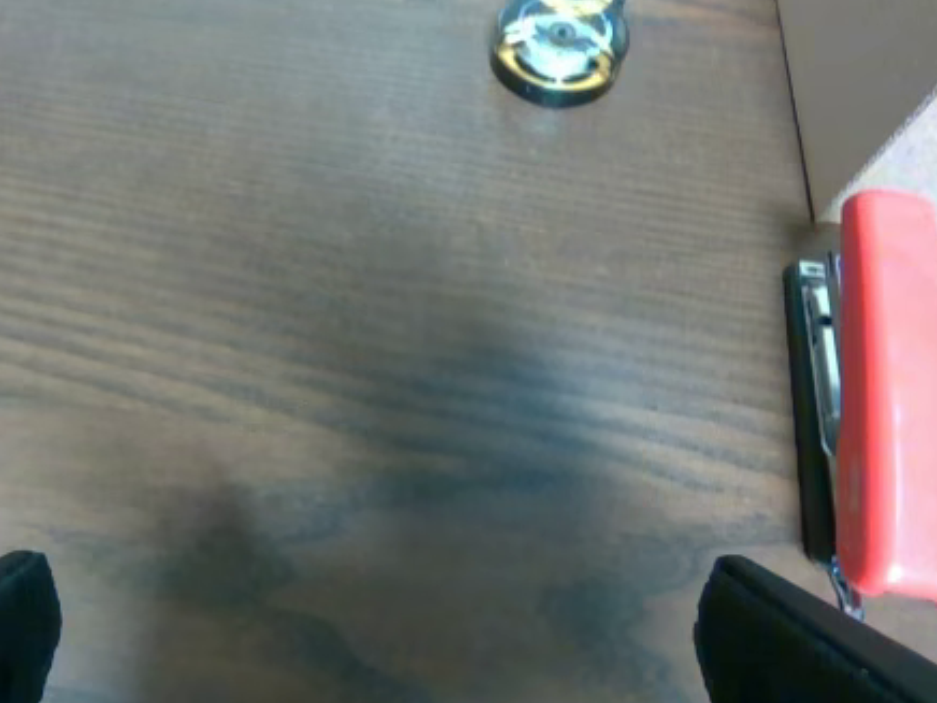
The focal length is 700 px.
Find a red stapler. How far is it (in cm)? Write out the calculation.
Position in the image: (871, 319)
Edge pixels: (861, 194), (893, 593)
Size in the image = √((893 − 861)² + (593 − 194)²) = 400 px
Actual size ≈ 9.7 cm
Distance from the camera = focal length × actual size / size in the image = 700 × 9.7 / 400 = 17.0 cm
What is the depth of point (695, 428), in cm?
19.0
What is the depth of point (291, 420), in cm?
18.9
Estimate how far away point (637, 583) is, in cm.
17.1
